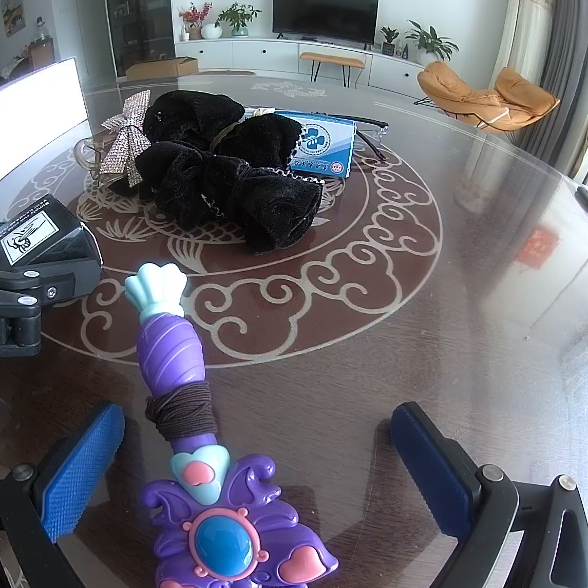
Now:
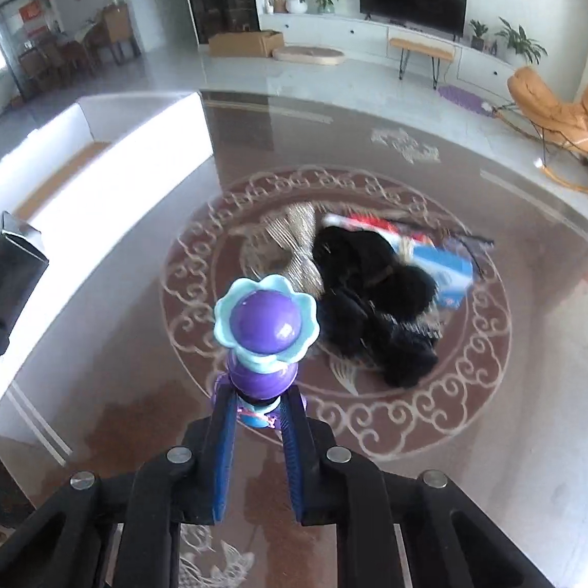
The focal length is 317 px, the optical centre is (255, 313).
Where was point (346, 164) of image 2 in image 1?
hidden
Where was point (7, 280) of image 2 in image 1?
moved
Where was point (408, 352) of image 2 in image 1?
[265, 181]
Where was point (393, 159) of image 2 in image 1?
[271, 95]
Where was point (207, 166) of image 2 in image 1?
[79, 129]
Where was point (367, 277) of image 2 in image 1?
[210, 135]
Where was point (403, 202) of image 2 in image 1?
hidden
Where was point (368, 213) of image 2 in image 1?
hidden
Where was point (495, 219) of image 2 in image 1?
[393, 127]
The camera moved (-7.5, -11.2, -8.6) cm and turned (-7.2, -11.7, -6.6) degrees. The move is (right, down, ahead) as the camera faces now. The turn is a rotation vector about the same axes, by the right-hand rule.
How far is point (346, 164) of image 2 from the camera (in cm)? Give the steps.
Match in image 1: hidden, so can't triangulate
Estimated depth ≈ 39.8 cm
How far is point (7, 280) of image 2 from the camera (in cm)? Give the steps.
Match in image 1: it moved, so can't triangulate
Estimated depth ≈ 13.0 cm
